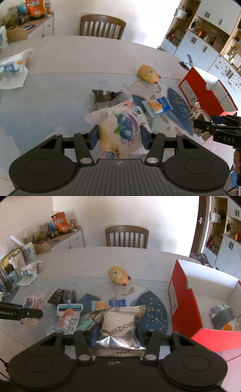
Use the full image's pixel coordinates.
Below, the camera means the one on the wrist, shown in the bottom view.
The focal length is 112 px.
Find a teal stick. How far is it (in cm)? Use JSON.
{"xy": [85, 324], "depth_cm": 24.7}
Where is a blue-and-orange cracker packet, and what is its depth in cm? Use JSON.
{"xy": [108, 303], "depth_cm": 27.8}
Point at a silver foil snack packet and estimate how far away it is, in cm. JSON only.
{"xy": [119, 324], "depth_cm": 13.0}
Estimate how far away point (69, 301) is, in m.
0.270
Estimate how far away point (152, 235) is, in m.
1.045
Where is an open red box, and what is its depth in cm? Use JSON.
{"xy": [185, 300], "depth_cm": 19.3}
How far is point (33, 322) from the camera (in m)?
0.174
